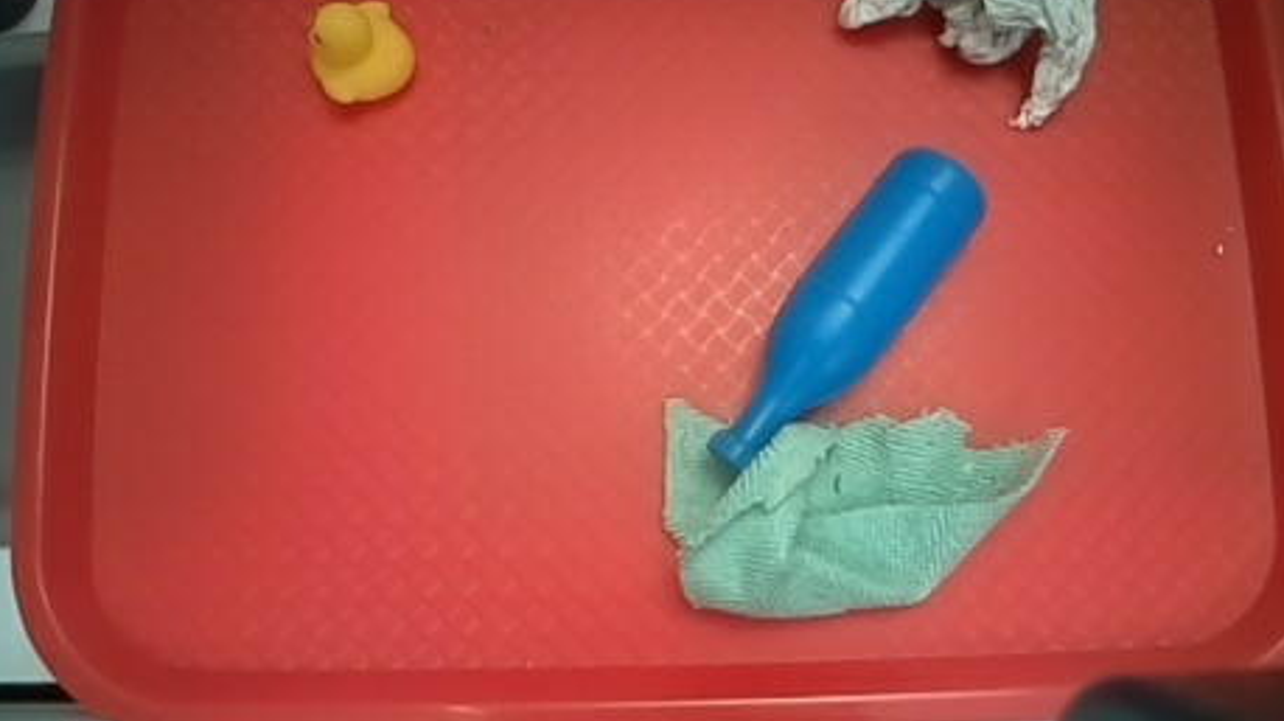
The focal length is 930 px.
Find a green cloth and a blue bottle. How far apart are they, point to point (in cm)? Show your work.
Green cloth: pixel (842, 511), depth ≈ 26.3 cm
Blue bottle: pixel (850, 304), depth ≈ 26.0 cm
Offset across the image ≈ 5.8 cm
Depth offset = 26.3 - 26.0 = 0.3 cm
Total distance = √(offset across the image² + depth offset²) = √(5.8² + 0.3²) = 5.8 cm
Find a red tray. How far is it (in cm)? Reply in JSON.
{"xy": [419, 542], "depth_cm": 28.2}
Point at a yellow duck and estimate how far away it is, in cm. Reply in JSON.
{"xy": [365, 49], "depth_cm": 28.1}
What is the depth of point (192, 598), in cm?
28.0
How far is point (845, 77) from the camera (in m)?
0.29
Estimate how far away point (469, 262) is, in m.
0.29
